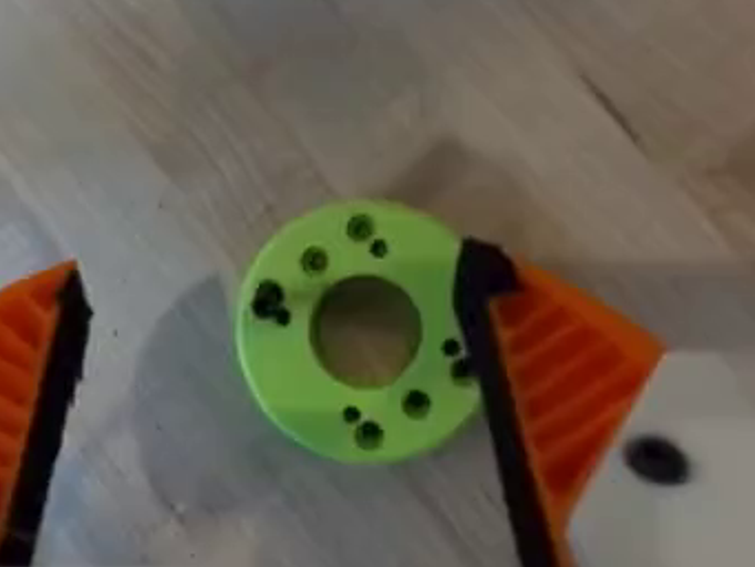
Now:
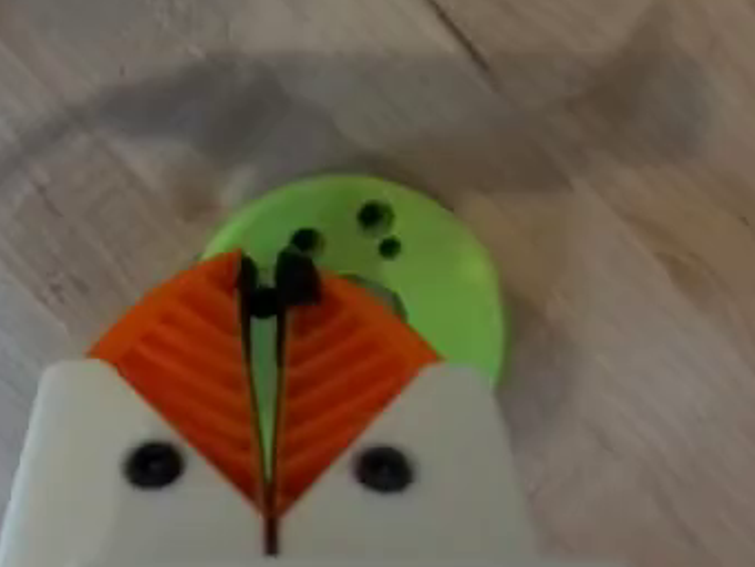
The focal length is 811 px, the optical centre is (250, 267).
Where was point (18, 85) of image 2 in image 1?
[264, 131]
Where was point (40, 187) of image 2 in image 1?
[269, 207]
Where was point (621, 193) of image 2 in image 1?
out of view
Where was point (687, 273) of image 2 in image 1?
out of view
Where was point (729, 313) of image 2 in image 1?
out of view
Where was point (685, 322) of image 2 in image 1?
out of view
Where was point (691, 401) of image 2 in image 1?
out of view
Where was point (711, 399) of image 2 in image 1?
out of view
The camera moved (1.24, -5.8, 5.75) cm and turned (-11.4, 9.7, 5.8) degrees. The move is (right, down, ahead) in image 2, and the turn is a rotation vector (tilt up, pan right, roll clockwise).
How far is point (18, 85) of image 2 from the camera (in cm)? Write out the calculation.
Same point in image 1: (264, 131)
Lens distortion: small
With the camera's turn undone = (264, 131) rotated by (11.4, -9.7, -5.8) degrees = (99, -40)
Shift in y = -40 - 85 = -125 px
Pixels from centre = -40 - 267 = -307 px
Depth = (focal length * move down - pixels from centre * move ahead) / shift = (811 * (-5.8) - (-307) * 5.75) / (-125) = (-4703.8 - (-1765.25)) / (-125) = -2938.55 / (-125) = 23.5 cm
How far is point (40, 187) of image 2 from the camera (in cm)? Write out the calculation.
Same point in image 1: (269, 207)
Lens distortion: small
With the camera's turn undone = (269, 207) rotated by (11.4, -9.7, -5.8) degrees = (114, 44)
Shift in y = 44 - 187 = -143 px
Pixels from centre = 44 - 267 = -223 px
Depth = (focal length * move down - pixels from centre * move ahead) / shift = (811 * (-5.8) - (-223) * 5.75) / (-143) = (-4703.8 - (-1282.25)) / (-143) = -3421.55 / (-143) = 23.9 cm
